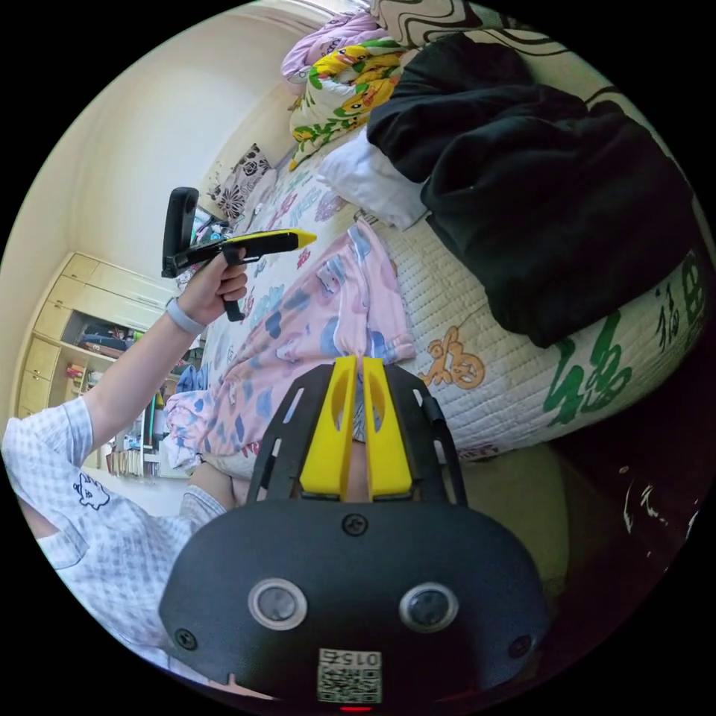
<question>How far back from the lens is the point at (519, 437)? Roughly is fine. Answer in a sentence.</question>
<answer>The depth is 6in.</answer>
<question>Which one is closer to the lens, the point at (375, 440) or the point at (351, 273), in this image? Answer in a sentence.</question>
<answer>The point at (375, 440) is closer to the camera.</answer>
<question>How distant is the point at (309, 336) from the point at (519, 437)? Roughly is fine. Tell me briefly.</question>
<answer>~10in</answer>
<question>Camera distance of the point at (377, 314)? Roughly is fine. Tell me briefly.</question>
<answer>Around 8in.</answer>
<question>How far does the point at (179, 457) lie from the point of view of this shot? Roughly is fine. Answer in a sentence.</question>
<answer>The point at (179, 457) sits about 22in away.</answer>
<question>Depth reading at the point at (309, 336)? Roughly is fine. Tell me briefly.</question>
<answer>Roughly 10in from the viewpoint.</answer>
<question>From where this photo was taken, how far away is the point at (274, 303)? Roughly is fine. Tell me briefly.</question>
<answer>Close to 16in.</answer>
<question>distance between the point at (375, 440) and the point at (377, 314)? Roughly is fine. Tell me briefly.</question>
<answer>Around 6in.</answer>
